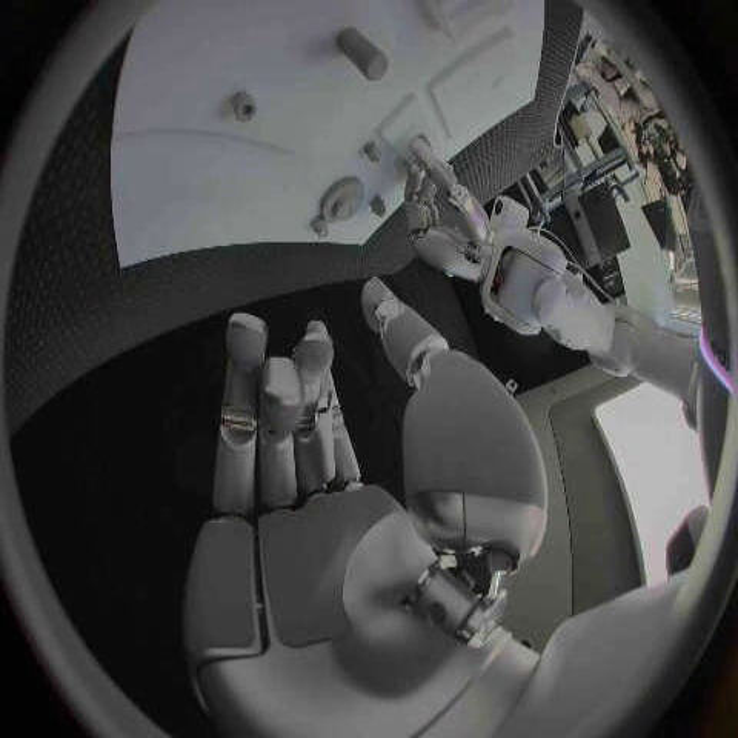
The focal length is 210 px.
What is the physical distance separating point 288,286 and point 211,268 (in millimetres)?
181

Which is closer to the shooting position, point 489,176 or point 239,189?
point 239,189

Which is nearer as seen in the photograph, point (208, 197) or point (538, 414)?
point (208, 197)

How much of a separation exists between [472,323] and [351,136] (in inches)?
108.05

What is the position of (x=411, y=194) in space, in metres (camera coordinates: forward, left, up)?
(0.233, -0.064, 0.184)

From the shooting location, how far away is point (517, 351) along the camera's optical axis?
2.209 m

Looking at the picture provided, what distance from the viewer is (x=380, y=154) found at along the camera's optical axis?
176mm

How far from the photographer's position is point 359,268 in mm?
533

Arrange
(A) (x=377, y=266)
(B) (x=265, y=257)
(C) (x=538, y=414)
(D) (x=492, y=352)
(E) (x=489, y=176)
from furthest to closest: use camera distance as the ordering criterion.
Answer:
(D) (x=492, y=352) → (C) (x=538, y=414) → (A) (x=377, y=266) → (E) (x=489, y=176) → (B) (x=265, y=257)

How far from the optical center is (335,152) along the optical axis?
0.164m

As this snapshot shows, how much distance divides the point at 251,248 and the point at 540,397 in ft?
9.798

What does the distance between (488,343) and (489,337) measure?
0.231 feet

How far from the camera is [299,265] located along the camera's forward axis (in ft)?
1.110

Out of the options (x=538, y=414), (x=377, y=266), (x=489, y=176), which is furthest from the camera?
(x=538, y=414)

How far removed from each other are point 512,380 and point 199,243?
3.034 metres

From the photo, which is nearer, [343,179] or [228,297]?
[343,179]

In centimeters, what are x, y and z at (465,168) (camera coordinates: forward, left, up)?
(29.8, -19.6, 30.7)

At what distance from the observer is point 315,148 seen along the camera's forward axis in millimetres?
148

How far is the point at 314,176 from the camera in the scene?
7.02 inches

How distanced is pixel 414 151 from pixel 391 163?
34 millimetres

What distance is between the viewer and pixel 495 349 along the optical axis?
7.798 feet

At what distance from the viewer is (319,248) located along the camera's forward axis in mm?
328

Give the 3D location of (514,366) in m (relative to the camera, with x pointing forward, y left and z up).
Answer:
(2.283, -1.984, 0.008)
